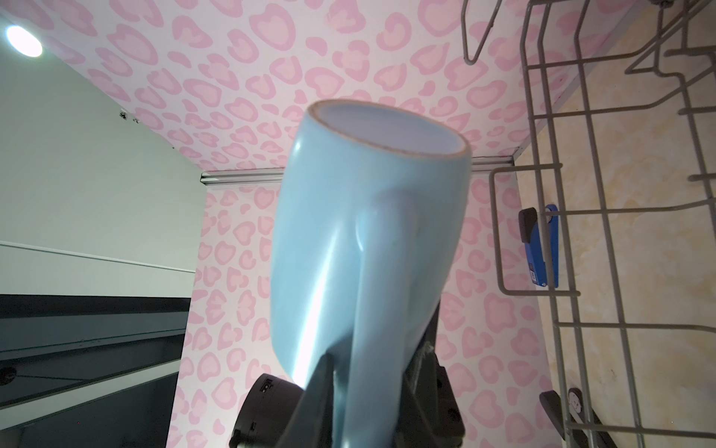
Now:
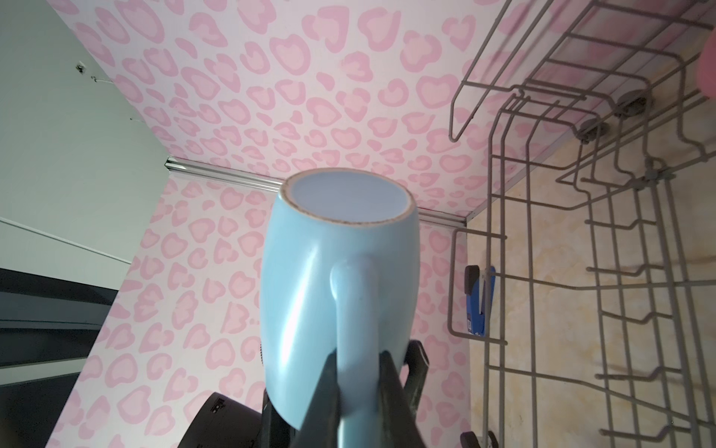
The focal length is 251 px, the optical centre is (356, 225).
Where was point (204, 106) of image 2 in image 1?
[215, 114]
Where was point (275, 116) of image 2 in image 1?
[280, 103]
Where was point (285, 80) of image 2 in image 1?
[277, 60]
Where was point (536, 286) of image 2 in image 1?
[613, 217]
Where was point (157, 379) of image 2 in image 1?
[237, 370]
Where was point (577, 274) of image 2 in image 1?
[673, 190]
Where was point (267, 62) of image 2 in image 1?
[254, 47]
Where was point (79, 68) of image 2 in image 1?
[123, 115]
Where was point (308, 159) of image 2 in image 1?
hidden
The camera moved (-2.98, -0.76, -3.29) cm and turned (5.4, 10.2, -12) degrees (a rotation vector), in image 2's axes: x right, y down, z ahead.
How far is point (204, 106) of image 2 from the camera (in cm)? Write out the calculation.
Same point in image 1: (215, 114)
Lens distortion: small, but non-square pixels can throw off triangulation
Estimated depth ≈ 58.4 cm
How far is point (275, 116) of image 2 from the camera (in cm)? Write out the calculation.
Same point in image 1: (280, 103)
Lens distortion: small, but non-square pixels can throw off triangulation
Estimated depth ≈ 57.4 cm
